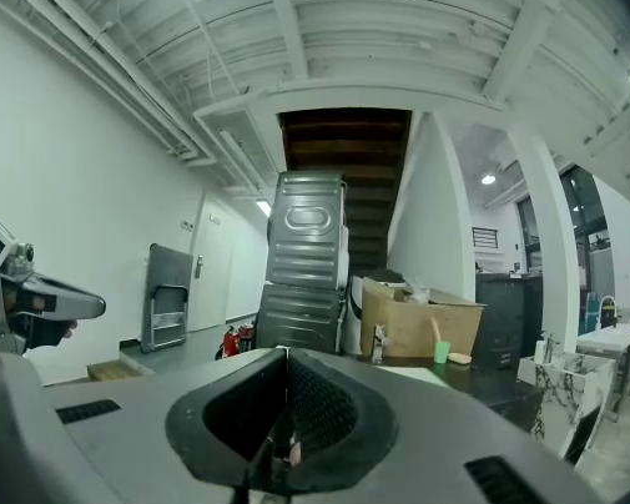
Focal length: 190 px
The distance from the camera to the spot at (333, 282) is 3.9 feet.
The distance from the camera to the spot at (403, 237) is 7.3 feet.
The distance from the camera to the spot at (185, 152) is 6.0 feet.
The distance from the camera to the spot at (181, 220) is 6.8 feet.
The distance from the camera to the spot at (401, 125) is 5.3 feet.
